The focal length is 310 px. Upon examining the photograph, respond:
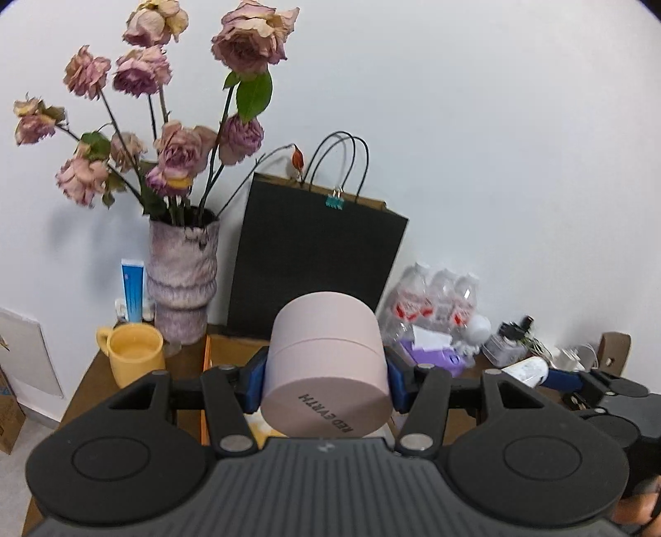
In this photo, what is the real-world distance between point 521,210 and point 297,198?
1.794 ft

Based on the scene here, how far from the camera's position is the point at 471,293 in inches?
26.04

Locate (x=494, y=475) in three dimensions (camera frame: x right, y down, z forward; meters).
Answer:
(0.032, 0.038, 0.044)

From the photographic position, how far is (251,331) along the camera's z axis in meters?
0.52

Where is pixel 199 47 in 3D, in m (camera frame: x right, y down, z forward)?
(-0.226, -0.405, 0.397)

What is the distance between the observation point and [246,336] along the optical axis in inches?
20.64

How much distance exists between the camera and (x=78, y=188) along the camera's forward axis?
25.8cm

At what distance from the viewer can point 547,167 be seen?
58.4cm

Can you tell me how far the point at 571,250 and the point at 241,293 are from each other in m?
0.90

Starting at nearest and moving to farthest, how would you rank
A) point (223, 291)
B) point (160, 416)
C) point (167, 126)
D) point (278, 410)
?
point (160, 416)
point (278, 410)
point (167, 126)
point (223, 291)

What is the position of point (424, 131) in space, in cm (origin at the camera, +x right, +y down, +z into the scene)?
(18.6, -28.0, 52.5)

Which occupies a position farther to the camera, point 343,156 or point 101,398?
point 343,156

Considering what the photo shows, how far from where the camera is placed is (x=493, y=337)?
775mm

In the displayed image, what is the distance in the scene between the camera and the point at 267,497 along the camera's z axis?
0.04 m

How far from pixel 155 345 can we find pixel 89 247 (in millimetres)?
314

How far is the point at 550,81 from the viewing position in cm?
48.3

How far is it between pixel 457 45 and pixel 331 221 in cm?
45.4

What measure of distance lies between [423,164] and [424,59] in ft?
0.71

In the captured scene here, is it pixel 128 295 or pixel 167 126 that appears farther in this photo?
pixel 128 295

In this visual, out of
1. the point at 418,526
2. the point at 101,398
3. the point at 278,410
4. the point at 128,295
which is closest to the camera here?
the point at 418,526

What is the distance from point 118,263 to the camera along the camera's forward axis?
0.55 metres

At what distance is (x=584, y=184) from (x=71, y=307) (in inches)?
55.54

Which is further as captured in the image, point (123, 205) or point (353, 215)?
point (123, 205)
